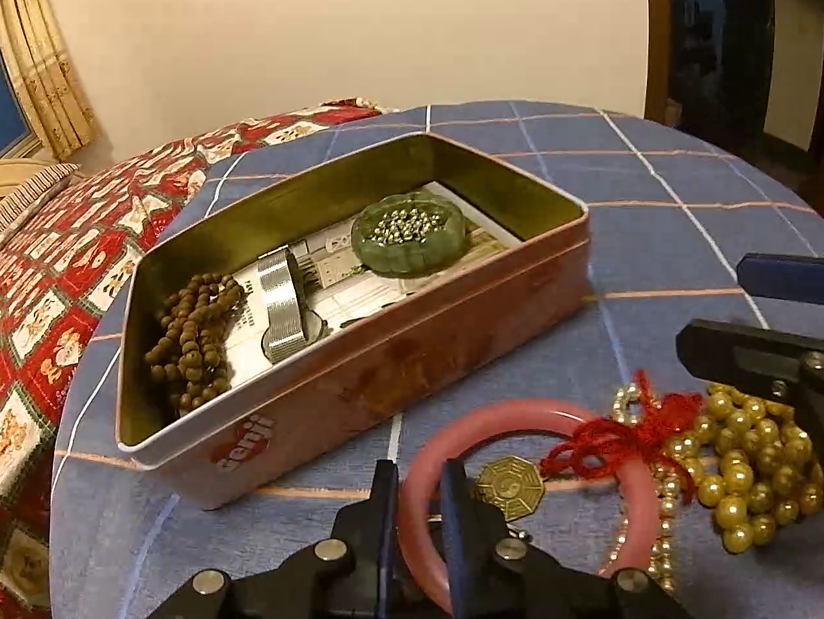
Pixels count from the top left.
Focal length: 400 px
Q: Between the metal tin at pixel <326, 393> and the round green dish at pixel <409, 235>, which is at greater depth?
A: The round green dish.
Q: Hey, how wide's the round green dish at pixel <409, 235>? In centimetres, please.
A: Around 6.1 cm.
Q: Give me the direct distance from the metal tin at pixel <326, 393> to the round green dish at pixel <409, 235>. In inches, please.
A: Around 4.2 in.
